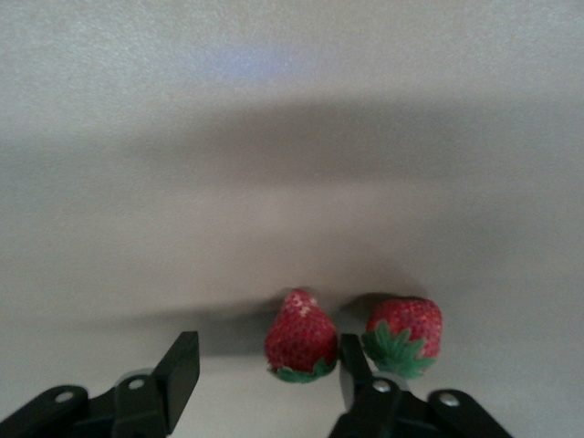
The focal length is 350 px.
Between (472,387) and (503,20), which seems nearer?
(503,20)

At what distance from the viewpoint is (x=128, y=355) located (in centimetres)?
16.7

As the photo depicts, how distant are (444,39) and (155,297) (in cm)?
15.7

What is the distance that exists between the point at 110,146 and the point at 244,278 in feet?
0.25

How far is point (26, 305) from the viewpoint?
0.15m

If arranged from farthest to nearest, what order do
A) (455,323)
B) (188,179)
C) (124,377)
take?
(455,323), (188,179), (124,377)

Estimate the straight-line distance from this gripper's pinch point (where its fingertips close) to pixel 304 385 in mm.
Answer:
33

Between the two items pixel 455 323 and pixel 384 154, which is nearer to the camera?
pixel 384 154

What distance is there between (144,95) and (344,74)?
2.91 inches

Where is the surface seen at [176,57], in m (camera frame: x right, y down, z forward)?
(-0.042, -0.058, 0.125)

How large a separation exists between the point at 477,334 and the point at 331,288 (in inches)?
3.14

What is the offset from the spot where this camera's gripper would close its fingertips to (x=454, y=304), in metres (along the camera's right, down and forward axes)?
(0.087, -0.020, 0.004)

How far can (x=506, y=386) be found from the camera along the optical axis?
18.7 cm

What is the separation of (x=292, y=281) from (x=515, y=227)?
102 millimetres

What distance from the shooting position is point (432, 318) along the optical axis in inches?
5.86

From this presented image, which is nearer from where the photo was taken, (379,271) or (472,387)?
(379,271)

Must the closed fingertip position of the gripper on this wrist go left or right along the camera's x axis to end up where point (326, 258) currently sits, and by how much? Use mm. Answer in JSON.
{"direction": "right", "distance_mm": 25}

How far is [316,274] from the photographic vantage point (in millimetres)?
157

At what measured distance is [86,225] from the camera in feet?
0.47

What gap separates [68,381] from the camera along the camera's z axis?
0.17 metres

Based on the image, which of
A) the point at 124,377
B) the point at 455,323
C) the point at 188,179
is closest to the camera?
the point at 124,377

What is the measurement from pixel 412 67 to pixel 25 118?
0.14 metres

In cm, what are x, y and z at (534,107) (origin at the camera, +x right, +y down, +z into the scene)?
(9.5, -4.5, 13.8)

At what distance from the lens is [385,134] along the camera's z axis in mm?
138

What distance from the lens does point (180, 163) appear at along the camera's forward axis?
138 mm

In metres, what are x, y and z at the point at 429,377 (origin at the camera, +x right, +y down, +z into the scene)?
(0.070, 0.082, 0.182)

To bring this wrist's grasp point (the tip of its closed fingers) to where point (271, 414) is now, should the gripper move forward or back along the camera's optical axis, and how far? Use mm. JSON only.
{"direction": "forward", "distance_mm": 21}
